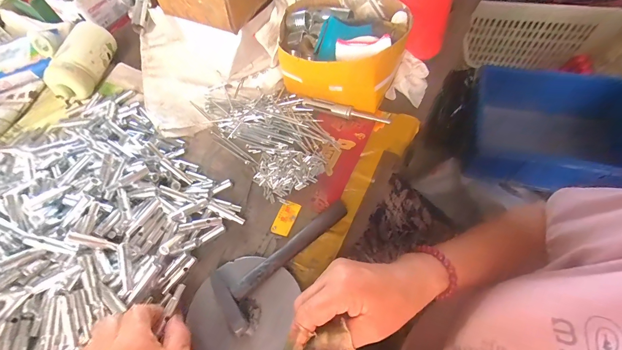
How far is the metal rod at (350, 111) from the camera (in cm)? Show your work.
Opposite edges: (302, 102), (391, 122)
Actual size parallel to the image plane ~ 13.6 cm
Size in the image = sqrt((391 - 302)**2 + (122 - 102)**2) = 91 px
Focal length ~ 290 px
Depth = focal length * actual size / size in the image = 290 * 13.6 / 91 = 43.3 cm
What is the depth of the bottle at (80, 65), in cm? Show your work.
Opposite edges: (101, 26), (57, 96)
Actual size parallel to the image plane ~ 14.6 cm
Size in the image = sqrt((101 - 57)**2 + (96 - 26)**2) = 83 px
Depth = focal length * actual size / size in the image = 290 * 14.6 / 83 = 51.0 cm
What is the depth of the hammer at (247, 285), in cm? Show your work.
Opposite edges: (341, 199), (230, 330)
Actual size parallel to the image plane ~ 19.7 cm
Size in the image = sqrt((341 - 230)**2 + (330 - 199)**2) = 172 px
Depth = focal length * actual size / size in the image = 290 * 19.7 / 172 = 33.2 cm
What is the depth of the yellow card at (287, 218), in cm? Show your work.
Opposite edges: (293, 202), (277, 235)
Actual size parallel to the image plane ~ 4.7 cm
Size in the image = sqrt((293 - 277)**2 + (235 - 202)**2) = 37 px
Depth = focal length * actual size / size in the image = 290 * 4.7 / 37 = 36.8 cm
